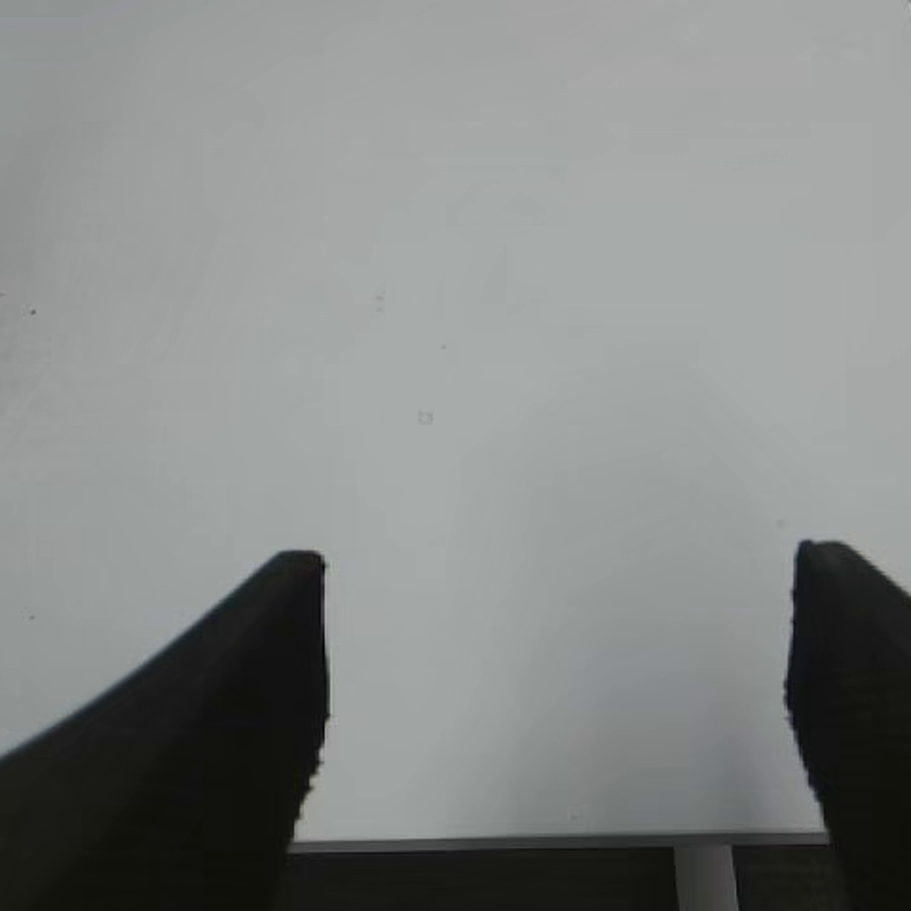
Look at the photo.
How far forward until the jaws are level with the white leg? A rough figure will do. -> Estimated 152 millimeters.
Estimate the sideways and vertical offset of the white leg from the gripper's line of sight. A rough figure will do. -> Correction is 56 millimeters to the right and 234 millimeters down.
